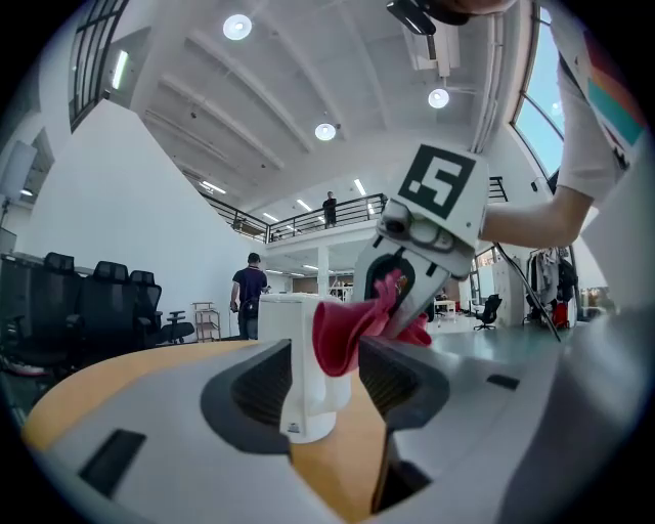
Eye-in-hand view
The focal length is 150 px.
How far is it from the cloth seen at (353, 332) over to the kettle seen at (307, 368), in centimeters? 14.5 centimeters
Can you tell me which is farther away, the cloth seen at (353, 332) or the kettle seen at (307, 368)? the kettle
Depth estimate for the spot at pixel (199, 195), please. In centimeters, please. 227.4 centimeters
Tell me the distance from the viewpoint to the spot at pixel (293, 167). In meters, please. 5.415 meters
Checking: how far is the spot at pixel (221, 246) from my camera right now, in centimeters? 275.3 centimeters
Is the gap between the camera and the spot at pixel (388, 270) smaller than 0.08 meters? no
